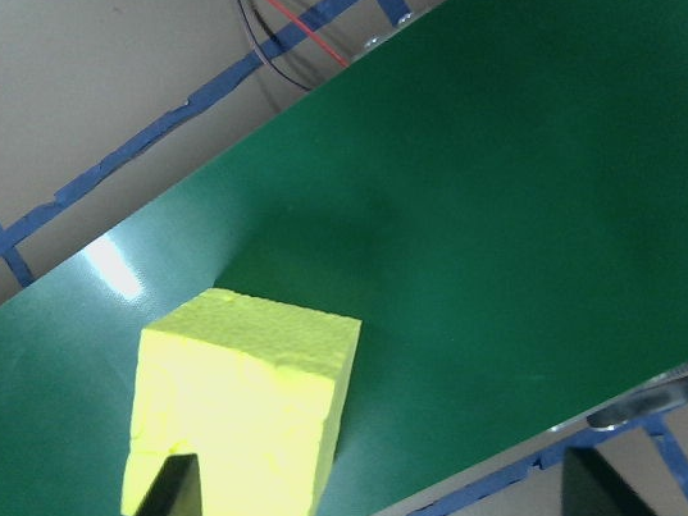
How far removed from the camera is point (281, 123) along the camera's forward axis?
20.9cm

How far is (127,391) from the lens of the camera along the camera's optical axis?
0.234 meters

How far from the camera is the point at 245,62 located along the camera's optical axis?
0.278 m

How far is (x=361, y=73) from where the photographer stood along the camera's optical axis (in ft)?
0.664

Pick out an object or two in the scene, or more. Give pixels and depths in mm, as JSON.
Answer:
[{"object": "block", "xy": [249, 420], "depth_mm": 174}]

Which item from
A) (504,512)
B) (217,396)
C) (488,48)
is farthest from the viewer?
(504,512)

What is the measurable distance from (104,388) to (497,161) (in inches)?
6.85

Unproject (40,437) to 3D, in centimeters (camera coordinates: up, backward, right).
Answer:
(-7.4, -24.3, -12.5)

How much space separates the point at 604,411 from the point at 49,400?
8.88 inches

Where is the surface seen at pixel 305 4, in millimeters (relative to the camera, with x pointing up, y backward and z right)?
(116, -269, -18)

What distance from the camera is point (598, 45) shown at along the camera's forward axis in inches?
7.57

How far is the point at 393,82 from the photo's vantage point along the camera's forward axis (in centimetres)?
20.2

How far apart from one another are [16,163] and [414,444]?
24.3cm

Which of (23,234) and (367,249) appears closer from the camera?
(367,249)

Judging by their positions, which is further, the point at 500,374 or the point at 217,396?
the point at 500,374

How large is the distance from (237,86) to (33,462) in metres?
0.187

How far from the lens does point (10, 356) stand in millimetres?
239

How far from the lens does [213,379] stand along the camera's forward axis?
17.4 centimetres
